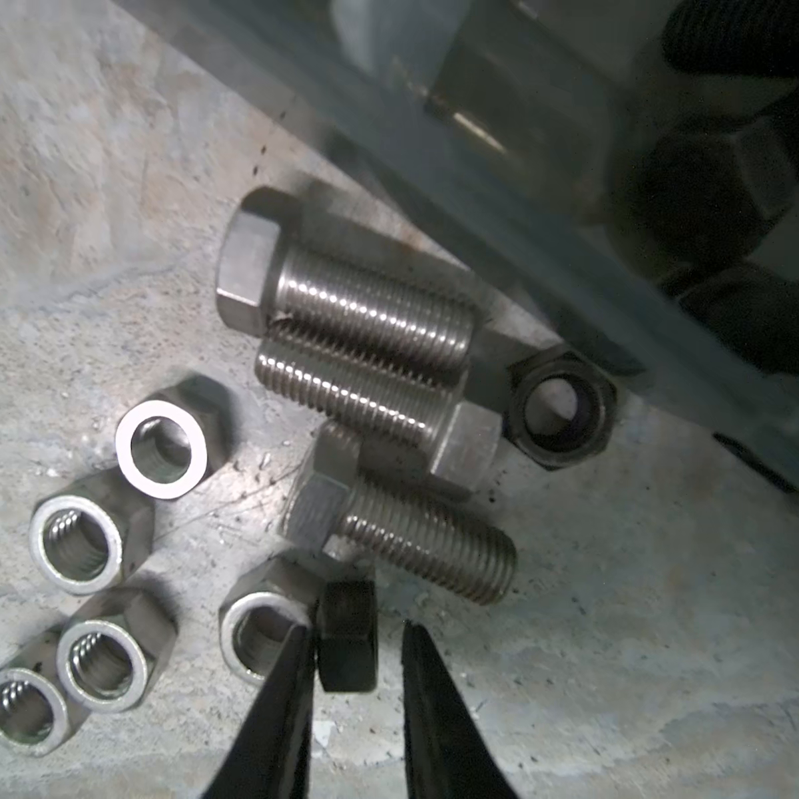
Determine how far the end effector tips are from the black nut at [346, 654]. 0.2 cm, roughly.
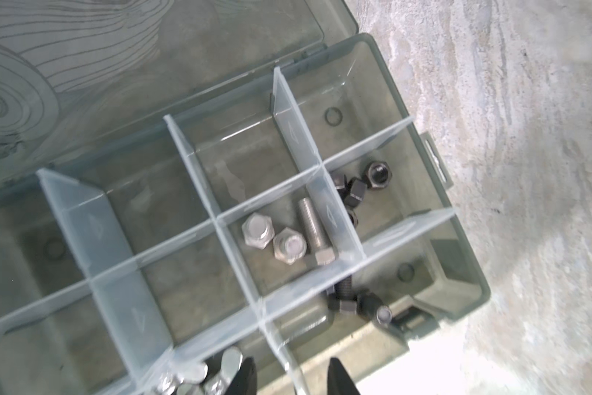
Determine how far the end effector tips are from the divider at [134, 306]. 12.3 cm, roughly.
